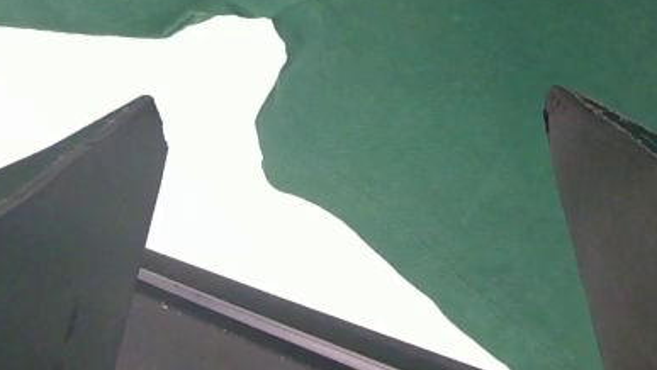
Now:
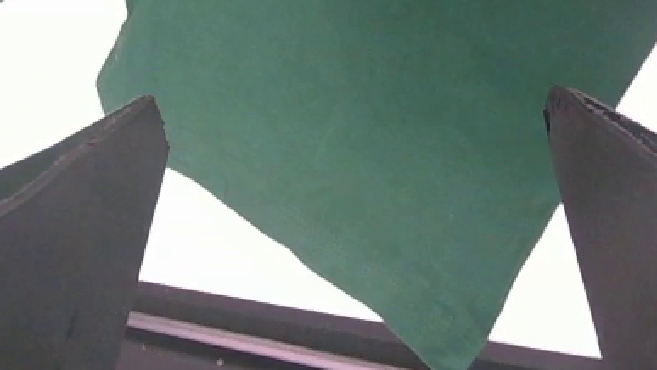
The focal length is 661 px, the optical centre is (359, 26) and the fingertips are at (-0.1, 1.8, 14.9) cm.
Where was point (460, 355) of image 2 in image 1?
out of view
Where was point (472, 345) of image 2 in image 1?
out of view
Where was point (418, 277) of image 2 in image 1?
[562, 349]
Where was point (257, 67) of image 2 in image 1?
[411, 125]
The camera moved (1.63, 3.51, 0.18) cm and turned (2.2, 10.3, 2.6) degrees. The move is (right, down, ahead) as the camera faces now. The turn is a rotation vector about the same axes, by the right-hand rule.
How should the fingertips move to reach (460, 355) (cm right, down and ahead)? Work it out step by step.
In image 1: out of view, so can't triangulate
Estimated depth ≈ 25.4 cm
Right of the camera ≈ 4.0 cm
Down from the camera ≈ 12.8 cm
Offset = (right, down, depth) − fingertips = (4.0, 12.8, 25.4) − (-0.1, 1.8, 14.9) = (4.1, 11.0, 10.5) cm
Would the fingertips close on that exact spot? no
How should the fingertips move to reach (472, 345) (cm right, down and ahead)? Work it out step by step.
In image 1: out of view, so can't triangulate
Estimated depth ≈ 25.2 cm
Right of the camera ≈ 4.4 cm
Down from the camera ≈ 12.3 cm
Offset = (right, down, depth) − fingertips = (4.4, 12.3, 25.2) − (-0.1, 1.8, 14.9) = (4.5, 10.5, 10.3) cm
Would the fingertips close on that exact spot? no
